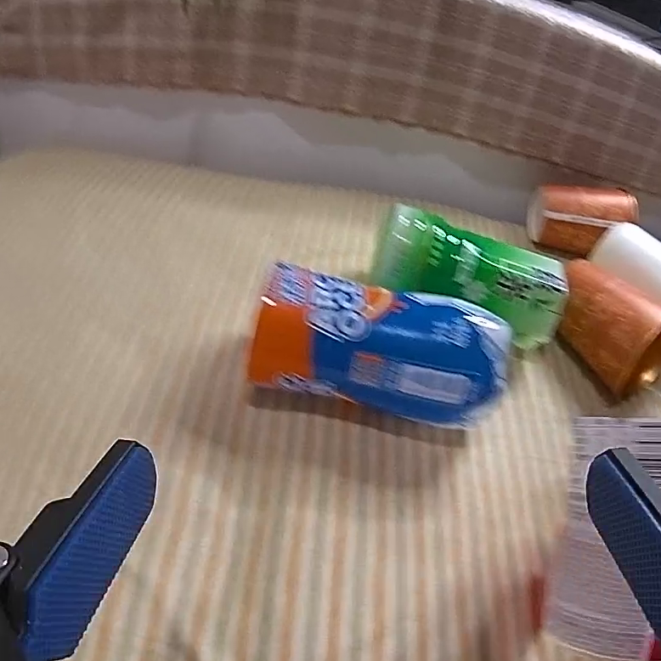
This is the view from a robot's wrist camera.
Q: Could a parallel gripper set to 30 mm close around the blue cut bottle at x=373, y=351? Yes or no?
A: no
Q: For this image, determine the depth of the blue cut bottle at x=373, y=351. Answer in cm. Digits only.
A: 24.0
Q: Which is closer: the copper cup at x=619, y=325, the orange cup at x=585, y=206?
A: copper cup
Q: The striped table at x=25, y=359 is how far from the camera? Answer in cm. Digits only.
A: 24.3
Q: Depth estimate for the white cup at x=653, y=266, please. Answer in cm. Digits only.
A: 35.0
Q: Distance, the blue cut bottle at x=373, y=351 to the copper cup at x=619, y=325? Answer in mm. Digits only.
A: 167
